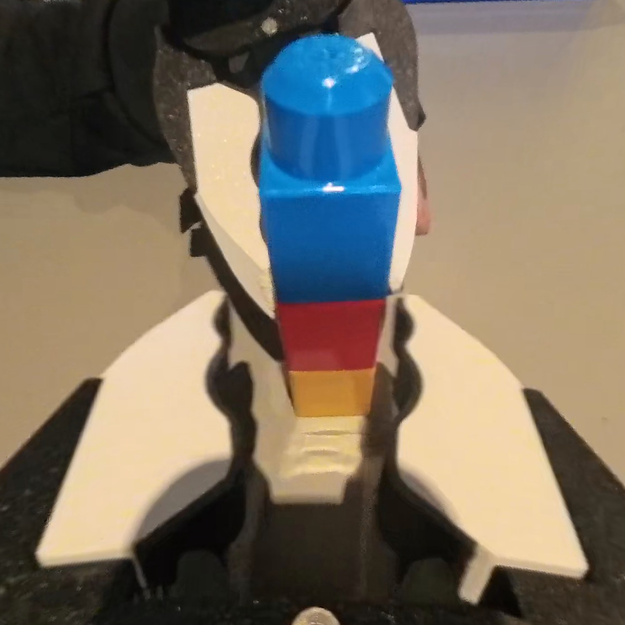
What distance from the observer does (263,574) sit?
0.151 meters

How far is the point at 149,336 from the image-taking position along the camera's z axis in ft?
0.336

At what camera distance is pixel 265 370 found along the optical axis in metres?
0.202

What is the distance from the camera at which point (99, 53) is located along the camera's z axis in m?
0.259

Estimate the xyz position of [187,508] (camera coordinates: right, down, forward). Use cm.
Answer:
(-1.9, 2.9, 6.5)

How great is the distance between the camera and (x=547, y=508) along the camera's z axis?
65mm

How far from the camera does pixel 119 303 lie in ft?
0.752

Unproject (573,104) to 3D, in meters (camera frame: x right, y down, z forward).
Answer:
(0.189, -0.151, 0.329)

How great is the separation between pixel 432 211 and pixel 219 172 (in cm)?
14.4

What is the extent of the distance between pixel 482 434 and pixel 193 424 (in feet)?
0.168

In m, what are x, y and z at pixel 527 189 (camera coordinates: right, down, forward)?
(0.129, -0.074, 0.273)

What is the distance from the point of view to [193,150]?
0.554 ft

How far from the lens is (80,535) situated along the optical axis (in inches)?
2.40

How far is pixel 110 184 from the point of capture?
293 mm
